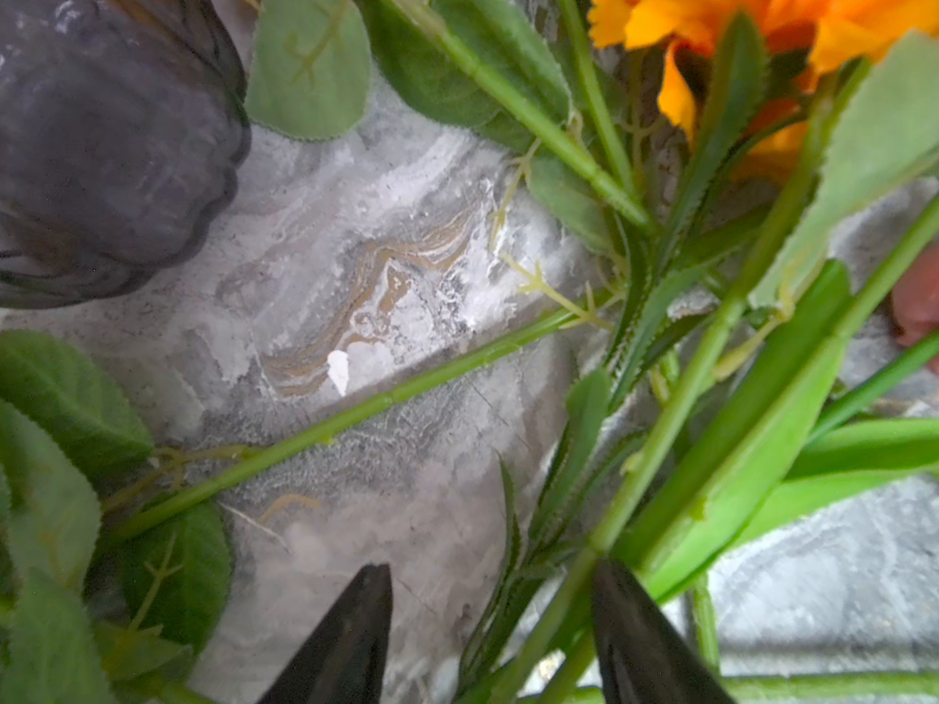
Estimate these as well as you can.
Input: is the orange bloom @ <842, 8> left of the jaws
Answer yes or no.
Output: no
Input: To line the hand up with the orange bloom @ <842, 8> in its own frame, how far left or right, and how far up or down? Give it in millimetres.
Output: 55 millimeters to the right; 102 millimeters up
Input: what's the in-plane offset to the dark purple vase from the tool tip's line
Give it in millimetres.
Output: 83 millimeters to the left; 84 millimeters up
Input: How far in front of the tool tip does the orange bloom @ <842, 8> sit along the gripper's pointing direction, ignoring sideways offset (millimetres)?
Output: roughly 17 millimeters
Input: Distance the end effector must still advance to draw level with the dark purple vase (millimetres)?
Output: roughly 29 millimeters
